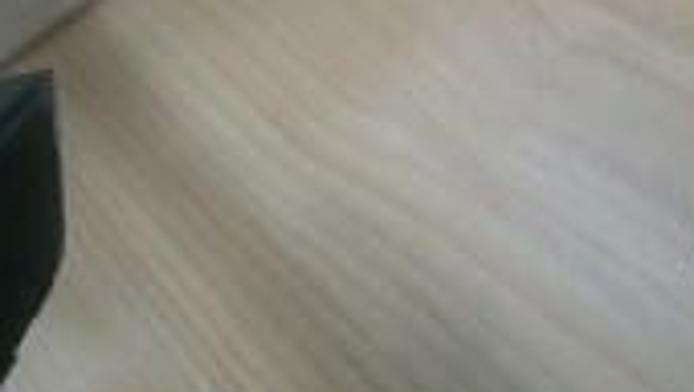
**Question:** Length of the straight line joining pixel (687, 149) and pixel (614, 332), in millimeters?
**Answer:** I'd say 49 millimeters.

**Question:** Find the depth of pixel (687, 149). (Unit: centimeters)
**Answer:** Estimated at 21.0 centimeters.

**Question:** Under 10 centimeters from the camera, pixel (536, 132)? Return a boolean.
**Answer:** false

